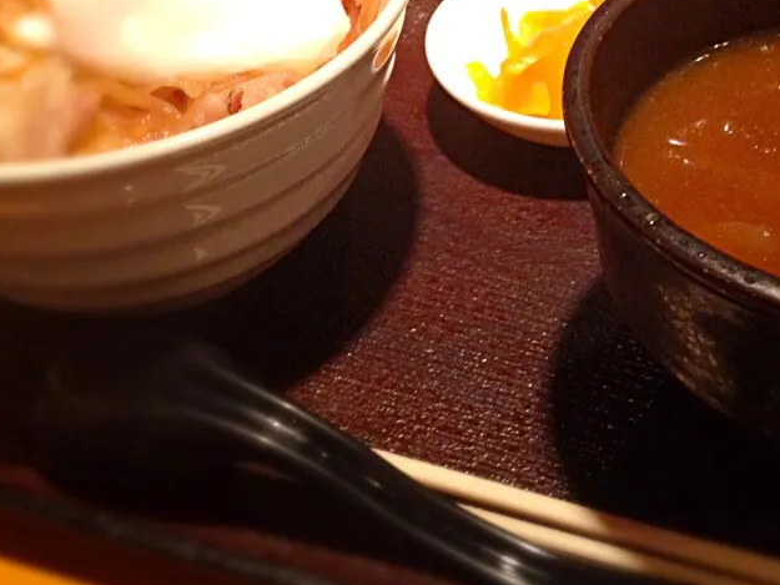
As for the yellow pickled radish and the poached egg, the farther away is the yellow pickled radish.
